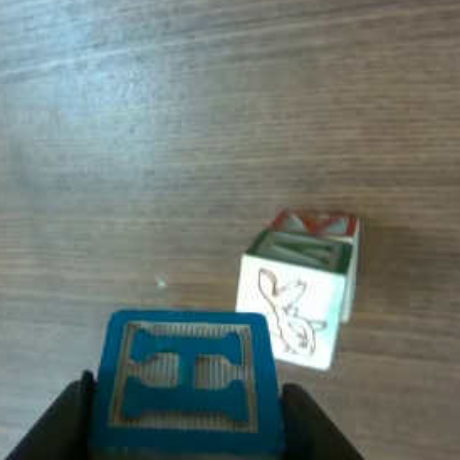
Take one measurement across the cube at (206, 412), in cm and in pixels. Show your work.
Real size ≈ 2.9 cm
Edges: (93, 412), (281, 412)
Apparent size = 281 - 93 = 188 px
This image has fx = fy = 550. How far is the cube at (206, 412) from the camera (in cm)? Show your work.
Depth = focal length · real size / apparent size = 550 · 2.9 / 188 = 8.5 cm
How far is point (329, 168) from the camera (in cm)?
20.4
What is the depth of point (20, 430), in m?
0.297
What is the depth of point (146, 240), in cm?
24.0
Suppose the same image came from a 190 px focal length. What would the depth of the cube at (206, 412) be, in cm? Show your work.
Depth = focal length · real size / apparent size = 190 · 2.9 / 188 = 2.9 cm
